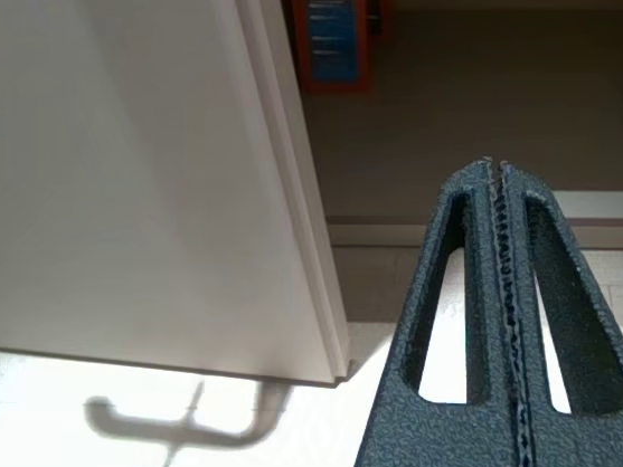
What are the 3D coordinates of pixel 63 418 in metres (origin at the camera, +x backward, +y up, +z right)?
(-0.941, -0.227, -0.299)

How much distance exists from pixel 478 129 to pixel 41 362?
68.6 centimetres

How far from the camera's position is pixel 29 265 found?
2.744ft

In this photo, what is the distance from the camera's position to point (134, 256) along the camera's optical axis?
0.780 metres

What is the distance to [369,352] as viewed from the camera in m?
0.923

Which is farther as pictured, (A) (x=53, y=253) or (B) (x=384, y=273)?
(B) (x=384, y=273)

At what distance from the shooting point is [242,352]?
35.00 inches

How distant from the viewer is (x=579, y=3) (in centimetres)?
118.1

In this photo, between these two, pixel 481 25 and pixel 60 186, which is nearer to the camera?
pixel 60 186

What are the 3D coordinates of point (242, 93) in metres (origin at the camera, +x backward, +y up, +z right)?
(-0.574, 0.109, -0.052)

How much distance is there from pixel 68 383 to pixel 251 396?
23.6 cm

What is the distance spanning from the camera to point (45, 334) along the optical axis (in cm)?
95.7

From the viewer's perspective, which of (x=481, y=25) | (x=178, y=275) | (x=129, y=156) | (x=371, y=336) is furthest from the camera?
(x=481, y=25)

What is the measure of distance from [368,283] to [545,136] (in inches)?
13.81

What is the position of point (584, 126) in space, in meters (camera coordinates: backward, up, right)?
(-1.045, 0.162, 0.412)

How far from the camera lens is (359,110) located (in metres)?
1.140

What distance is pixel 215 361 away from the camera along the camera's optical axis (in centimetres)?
91.8

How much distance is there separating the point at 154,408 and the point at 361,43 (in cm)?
60.1

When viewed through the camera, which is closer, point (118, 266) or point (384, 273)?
point (118, 266)

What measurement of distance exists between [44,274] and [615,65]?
0.881 metres

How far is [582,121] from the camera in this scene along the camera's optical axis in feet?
3.449

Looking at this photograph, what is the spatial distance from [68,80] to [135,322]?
0.357m

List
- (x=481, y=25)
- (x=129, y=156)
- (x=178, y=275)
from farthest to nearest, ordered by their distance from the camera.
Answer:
(x=481, y=25) → (x=178, y=275) → (x=129, y=156)
